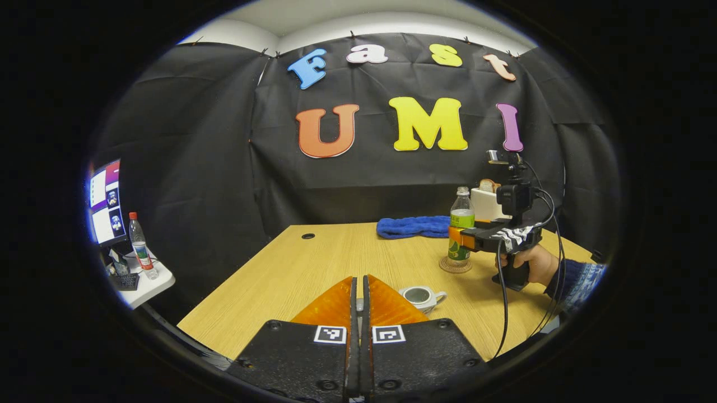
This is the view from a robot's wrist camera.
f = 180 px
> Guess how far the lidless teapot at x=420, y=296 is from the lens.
22.8cm
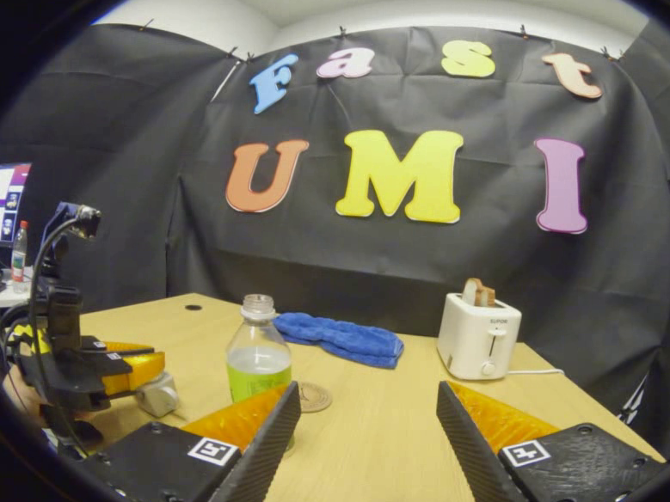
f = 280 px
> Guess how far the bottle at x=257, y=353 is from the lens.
21.6cm
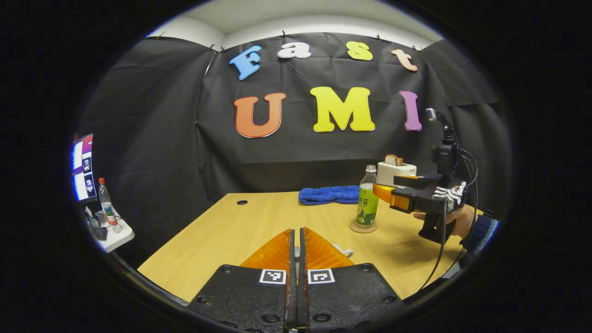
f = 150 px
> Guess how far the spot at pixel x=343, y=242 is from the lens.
32.8cm
